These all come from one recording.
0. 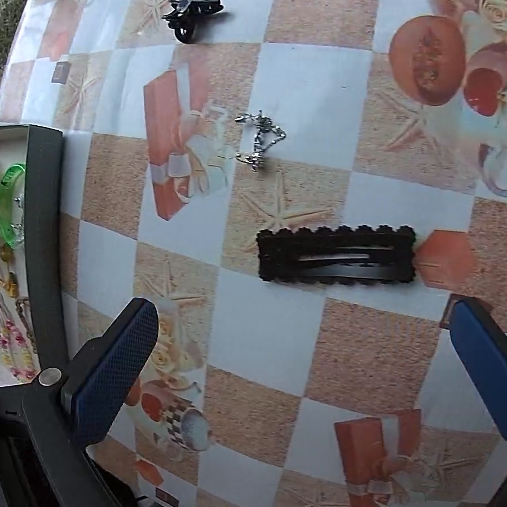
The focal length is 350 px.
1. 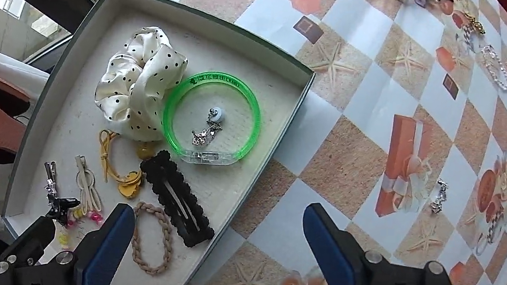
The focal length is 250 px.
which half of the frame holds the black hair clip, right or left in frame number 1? left
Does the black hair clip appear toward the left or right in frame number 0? right
